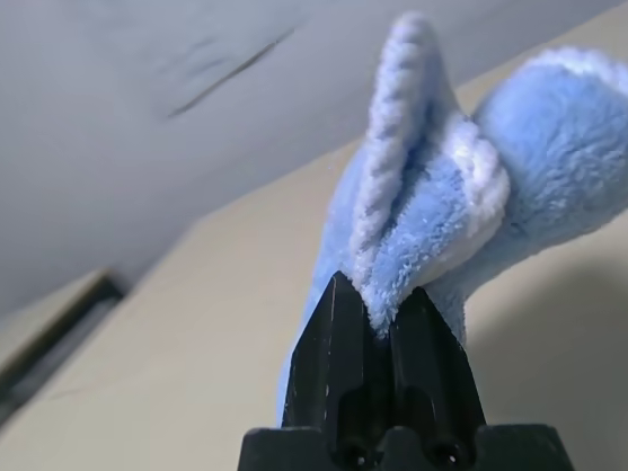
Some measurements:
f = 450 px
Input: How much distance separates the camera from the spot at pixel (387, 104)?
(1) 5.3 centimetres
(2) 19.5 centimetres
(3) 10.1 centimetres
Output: 3
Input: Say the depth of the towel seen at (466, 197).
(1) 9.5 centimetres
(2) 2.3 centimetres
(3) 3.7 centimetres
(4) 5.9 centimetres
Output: 1
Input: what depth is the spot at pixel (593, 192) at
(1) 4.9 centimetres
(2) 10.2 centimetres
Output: 2
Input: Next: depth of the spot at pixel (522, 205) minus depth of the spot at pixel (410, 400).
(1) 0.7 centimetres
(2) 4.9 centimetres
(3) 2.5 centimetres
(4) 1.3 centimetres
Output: 3
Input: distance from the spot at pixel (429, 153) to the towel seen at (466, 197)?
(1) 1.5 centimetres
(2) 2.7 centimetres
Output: 1
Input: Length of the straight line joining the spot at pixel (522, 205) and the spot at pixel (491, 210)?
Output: 1.6 centimetres
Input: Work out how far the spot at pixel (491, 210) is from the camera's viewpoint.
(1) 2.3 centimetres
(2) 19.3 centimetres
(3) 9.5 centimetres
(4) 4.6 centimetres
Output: 3
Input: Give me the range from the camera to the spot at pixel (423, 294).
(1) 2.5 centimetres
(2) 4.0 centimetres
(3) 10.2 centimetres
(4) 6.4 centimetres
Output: 3
